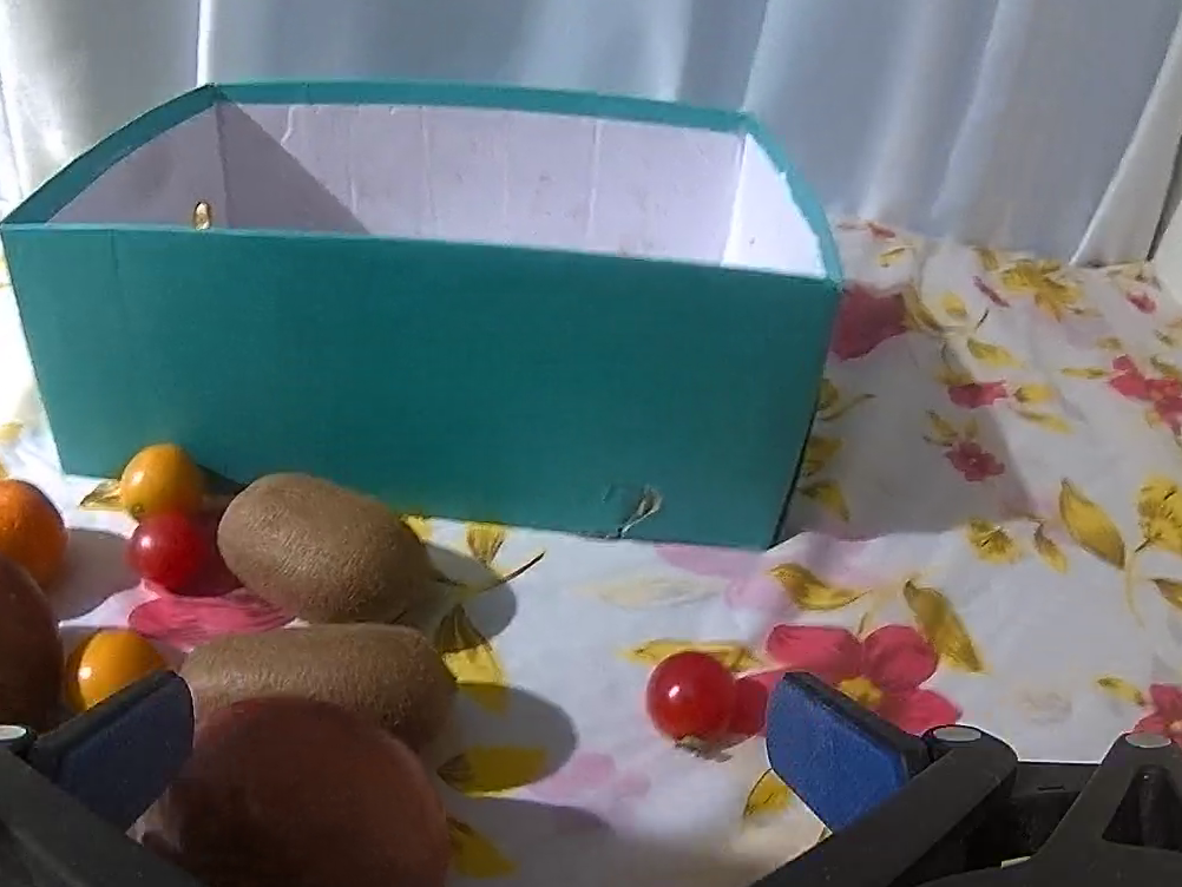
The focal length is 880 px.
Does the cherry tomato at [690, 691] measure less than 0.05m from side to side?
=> Yes
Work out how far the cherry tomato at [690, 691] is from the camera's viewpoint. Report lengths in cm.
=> Approximately 23.5cm
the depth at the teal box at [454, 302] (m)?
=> Approximately 0.258m
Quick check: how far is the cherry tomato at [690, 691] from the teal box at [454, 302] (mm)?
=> Approximately 131mm
